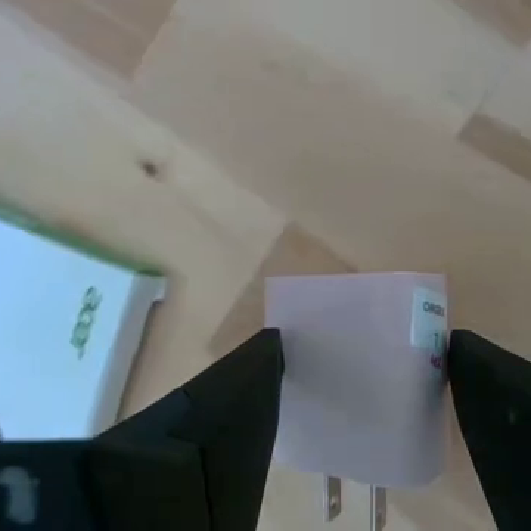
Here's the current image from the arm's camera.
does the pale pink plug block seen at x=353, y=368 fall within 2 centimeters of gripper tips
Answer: Yep.
